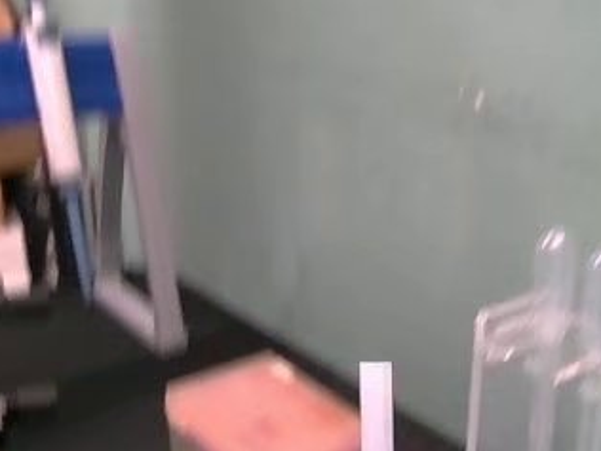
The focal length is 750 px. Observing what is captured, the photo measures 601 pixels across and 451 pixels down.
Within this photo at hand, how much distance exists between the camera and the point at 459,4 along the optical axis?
2.576 feet

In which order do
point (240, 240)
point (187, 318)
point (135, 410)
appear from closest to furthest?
point (135, 410) < point (187, 318) < point (240, 240)

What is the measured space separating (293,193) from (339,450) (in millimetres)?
685

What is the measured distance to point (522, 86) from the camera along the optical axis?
2.423 ft

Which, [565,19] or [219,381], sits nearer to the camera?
[219,381]

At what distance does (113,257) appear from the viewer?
774 millimetres

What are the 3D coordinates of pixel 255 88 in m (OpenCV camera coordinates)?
(-0.066, -0.205, 1.126)

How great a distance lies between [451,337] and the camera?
887mm

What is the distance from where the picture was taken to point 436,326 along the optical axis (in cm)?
90.5

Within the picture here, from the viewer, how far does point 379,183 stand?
94.2cm

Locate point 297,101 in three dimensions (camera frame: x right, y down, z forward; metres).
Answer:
(-0.003, -0.173, 1.051)

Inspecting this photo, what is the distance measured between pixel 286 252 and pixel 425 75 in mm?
403

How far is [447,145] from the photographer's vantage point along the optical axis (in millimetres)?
835

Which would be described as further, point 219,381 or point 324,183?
point 324,183

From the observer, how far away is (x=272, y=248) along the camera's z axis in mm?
1175

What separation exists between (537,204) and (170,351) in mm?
388

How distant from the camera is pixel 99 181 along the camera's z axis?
73.1 cm

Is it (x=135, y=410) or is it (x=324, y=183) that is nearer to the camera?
(x=135, y=410)

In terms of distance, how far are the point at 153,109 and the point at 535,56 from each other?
870mm

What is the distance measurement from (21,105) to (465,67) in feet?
1.468

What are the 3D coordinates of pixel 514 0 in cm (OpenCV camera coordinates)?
(21.1, -22.1, 72.8)

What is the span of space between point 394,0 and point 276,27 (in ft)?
0.795

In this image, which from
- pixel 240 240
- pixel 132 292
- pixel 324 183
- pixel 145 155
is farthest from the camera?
pixel 240 240
